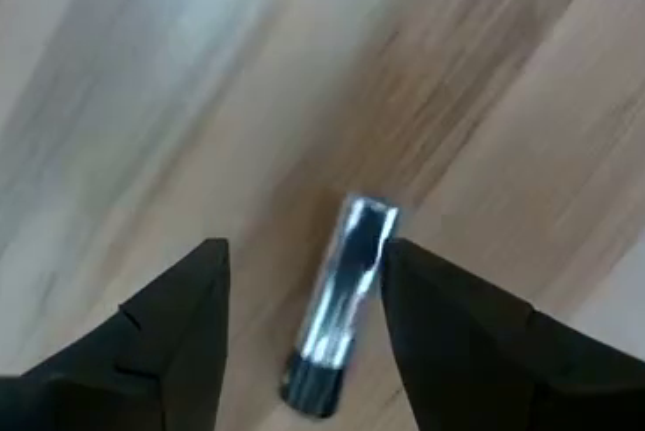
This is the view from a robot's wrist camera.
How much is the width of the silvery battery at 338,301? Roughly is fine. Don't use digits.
one centimetre

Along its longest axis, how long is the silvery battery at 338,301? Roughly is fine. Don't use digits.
five centimetres

